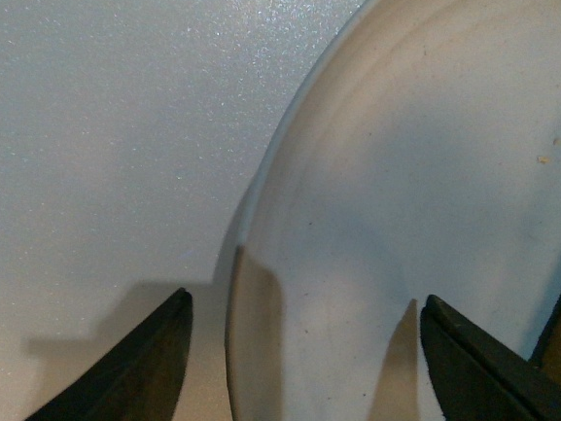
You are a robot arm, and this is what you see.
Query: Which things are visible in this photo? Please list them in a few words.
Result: Plate, pale surface, two black gripper fingers
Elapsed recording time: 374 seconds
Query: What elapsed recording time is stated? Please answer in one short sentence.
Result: The stated elapsed recording time is 374 seconds.
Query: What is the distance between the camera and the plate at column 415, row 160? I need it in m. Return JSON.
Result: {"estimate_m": 0.106}
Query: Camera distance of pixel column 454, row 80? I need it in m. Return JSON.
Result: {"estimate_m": 0.105}
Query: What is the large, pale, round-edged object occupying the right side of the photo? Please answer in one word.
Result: Plate
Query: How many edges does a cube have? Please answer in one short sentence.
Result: A cube has twelve edges.
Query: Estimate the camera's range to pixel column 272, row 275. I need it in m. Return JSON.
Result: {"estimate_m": 0.098}
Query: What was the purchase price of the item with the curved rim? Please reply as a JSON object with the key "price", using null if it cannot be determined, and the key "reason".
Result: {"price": null, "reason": "The purchase price cannot be determined from the photo."}
